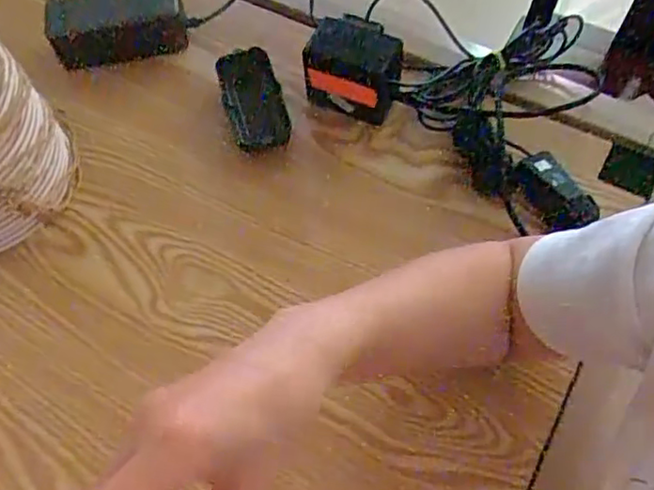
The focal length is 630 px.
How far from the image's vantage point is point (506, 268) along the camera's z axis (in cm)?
43.3

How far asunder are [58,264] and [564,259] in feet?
1.309

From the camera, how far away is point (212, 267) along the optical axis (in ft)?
1.737

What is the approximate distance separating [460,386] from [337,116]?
268mm

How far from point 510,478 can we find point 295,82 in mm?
382

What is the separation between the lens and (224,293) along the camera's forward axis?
51.6cm

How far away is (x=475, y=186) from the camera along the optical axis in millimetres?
540

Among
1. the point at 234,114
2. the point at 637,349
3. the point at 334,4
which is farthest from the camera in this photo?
the point at 334,4

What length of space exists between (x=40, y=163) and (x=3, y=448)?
0.226 m

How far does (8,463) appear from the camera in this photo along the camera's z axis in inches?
17.93

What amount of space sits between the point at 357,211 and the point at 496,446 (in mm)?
221

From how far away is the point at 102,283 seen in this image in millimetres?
520

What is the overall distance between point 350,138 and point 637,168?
0.844ft

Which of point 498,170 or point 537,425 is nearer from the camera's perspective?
point 537,425

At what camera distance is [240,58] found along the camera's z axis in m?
0.587

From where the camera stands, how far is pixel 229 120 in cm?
57.6

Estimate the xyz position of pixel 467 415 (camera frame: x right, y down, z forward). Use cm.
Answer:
(10.0, 12.2, 45.5)

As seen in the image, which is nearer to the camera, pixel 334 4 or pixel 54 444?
pixel 54 444

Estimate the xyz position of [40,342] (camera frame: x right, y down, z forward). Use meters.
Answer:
(-0.233, 0.078, 0.498)

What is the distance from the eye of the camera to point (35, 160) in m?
0.499

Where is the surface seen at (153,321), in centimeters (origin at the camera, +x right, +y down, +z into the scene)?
(-14.2, 6.2, 50.6)

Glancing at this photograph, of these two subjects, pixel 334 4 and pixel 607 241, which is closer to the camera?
pixel 607 241

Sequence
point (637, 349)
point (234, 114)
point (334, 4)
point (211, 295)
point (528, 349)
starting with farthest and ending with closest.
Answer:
point (334, 4) > point (234, 114) > point (211, 295) > point (528, 349) > point (637, 349)
